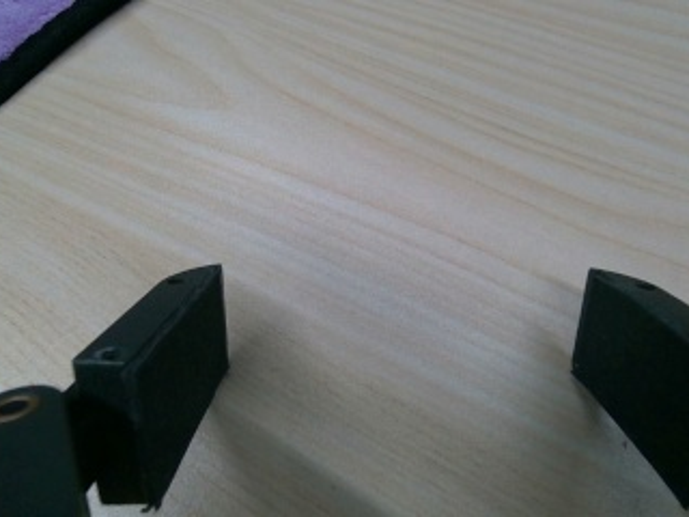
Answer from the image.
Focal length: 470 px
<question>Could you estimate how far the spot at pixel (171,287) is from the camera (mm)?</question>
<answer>74 millimeters</answer>
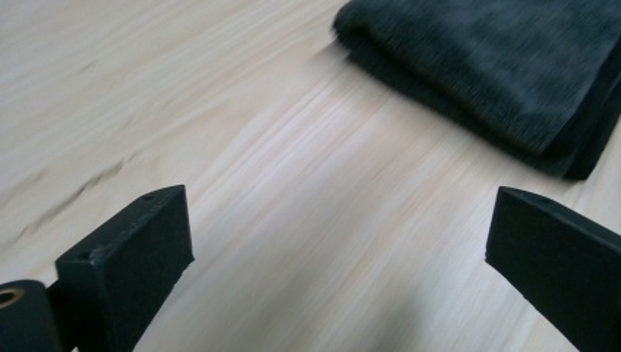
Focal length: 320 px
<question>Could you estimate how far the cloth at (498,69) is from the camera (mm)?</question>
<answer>169 millimeters</answer>
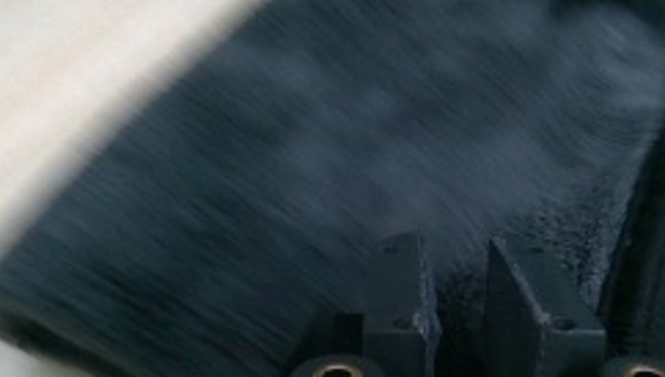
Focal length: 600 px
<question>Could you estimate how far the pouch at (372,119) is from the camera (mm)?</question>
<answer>185 millimeters</answer>
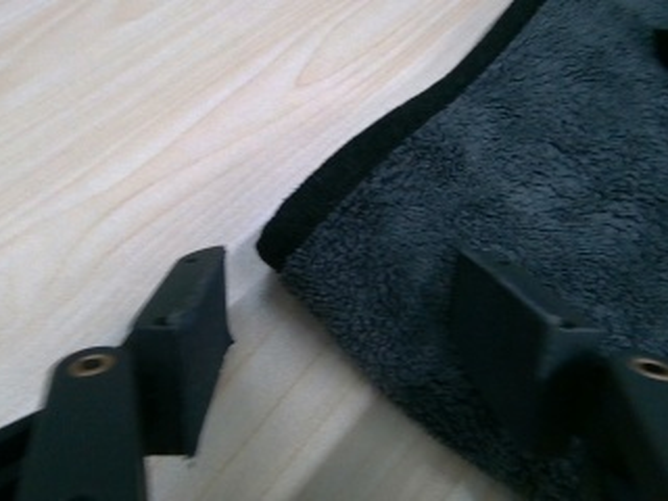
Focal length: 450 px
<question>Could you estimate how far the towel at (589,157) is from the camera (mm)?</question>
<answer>125 millimeters</answer>
